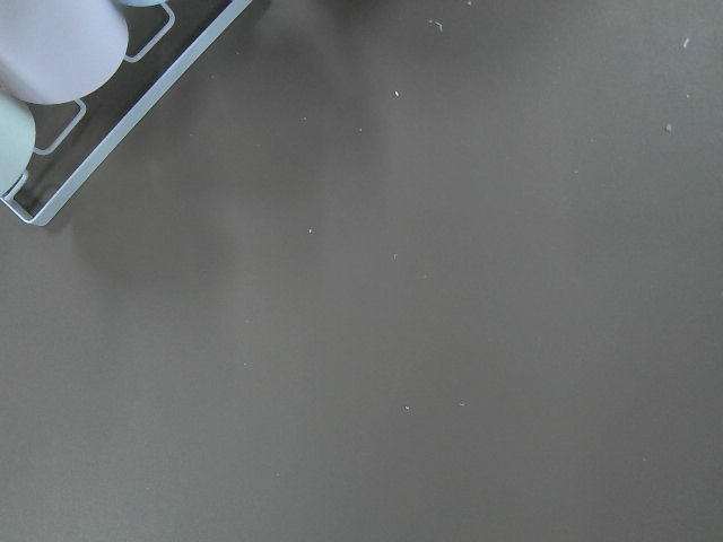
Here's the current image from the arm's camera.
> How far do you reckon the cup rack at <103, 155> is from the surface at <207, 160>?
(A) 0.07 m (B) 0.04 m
A
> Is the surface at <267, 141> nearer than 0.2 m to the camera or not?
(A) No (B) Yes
A
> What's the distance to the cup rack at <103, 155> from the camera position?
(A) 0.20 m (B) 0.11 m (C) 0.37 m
C
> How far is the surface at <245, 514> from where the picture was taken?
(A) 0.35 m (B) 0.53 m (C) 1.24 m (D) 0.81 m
A
